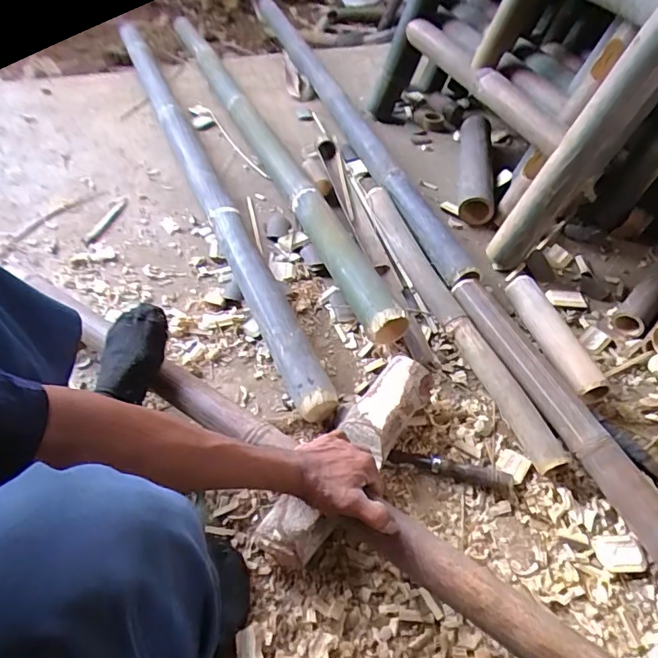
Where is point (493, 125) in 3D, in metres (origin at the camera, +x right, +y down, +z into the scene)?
(0.406, -0.502, 1.196)

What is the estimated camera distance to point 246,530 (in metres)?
0.633

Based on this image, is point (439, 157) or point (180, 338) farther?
point (439, 157)

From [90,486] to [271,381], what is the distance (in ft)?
1.846

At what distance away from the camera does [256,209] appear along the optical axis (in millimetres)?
1028

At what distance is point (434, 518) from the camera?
648mm

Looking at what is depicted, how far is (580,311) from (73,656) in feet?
2.974

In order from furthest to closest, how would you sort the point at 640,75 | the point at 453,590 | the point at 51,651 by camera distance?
the point at 640,75, the point at 453,590, the point at 51,651

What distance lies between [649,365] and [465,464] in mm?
382

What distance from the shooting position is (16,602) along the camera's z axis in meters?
0.184

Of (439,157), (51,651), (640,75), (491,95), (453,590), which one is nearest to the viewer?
(51,651)

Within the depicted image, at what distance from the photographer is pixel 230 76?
4.226 ft

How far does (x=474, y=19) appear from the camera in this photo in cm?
107.5

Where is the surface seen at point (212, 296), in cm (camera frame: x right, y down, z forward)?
(-21.1, -5.8, 88.0)

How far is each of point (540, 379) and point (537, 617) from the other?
0.358m

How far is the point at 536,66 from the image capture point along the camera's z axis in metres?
0.959

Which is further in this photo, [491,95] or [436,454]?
[491,95]

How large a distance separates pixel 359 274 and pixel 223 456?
1.527 feet

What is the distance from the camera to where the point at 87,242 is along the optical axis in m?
0.974

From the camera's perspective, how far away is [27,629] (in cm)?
18.3

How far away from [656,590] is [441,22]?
1158mm

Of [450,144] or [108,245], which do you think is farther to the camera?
[450,144]

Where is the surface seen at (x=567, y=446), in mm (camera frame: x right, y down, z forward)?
(339, 167, 689)
